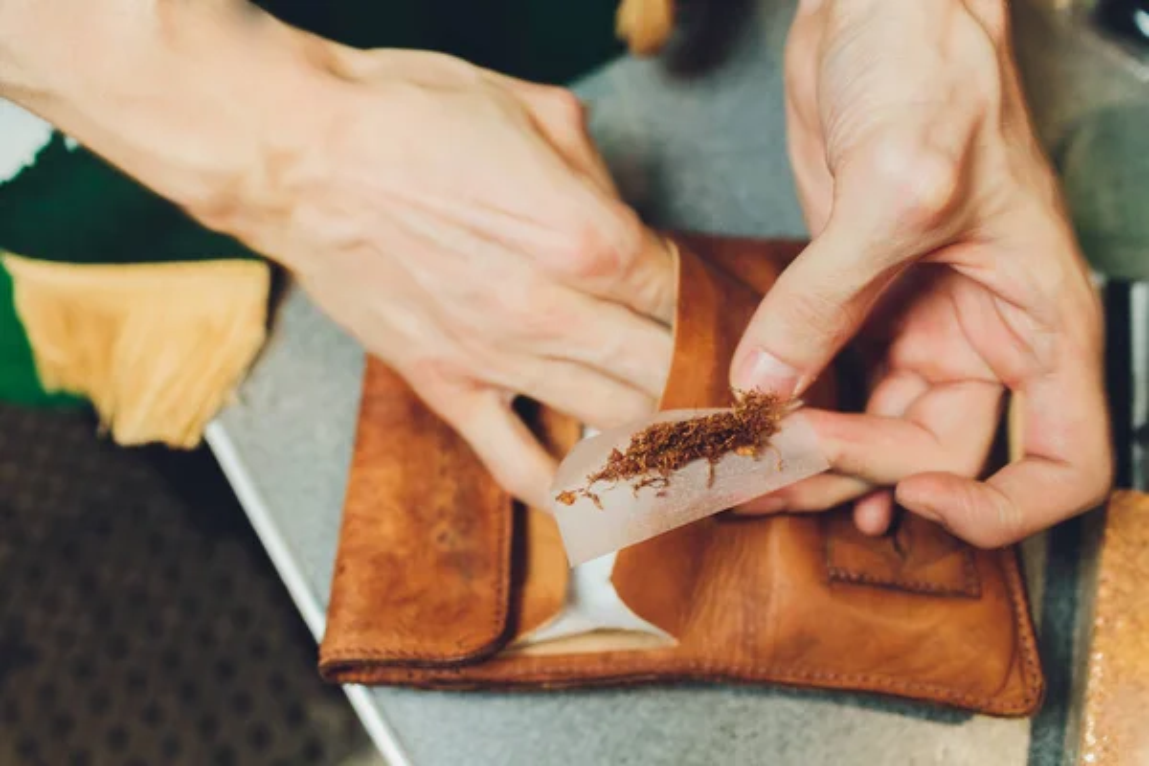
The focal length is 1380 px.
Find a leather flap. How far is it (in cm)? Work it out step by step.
Position in the image: (416, 539)
Edge pixels: (401, 378), (424, 661)
Apparent size = √((424 - 401)² + (661 - 378)²) = 284 px
True size ≈ 7.6 cm
Distance from the camera = focal length × true size / apparent size = 1380 × 7.6 / 284 = 36.9 cm
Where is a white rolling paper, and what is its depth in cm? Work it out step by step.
Position in the image: (678, 489)
Edge pixels: (554, 514), (820, 450)
Apparent size = √((820 - 554)² + (514 - 450)²) = 274 px
True size ≈ 6.5 cm
Distance from the camera = focal length × true size / apparent size = 1380 × 6.5 / 274 = 32.7 cm
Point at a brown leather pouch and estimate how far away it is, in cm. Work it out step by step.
Position in the image: (682, 581)
Edge pixels: (343, 529), (1027, 604)
Apparent size = √((1027 - 343)² + (604 - 529)²) = 688 px
True size ≈ 17.8 cm
Distance from the camera = focal length × true size / apparent size = 1380 × 17.8 / 688 = 35.7 cm
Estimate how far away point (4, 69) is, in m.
0.366
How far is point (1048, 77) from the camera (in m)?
0.457
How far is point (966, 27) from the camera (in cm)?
33.3
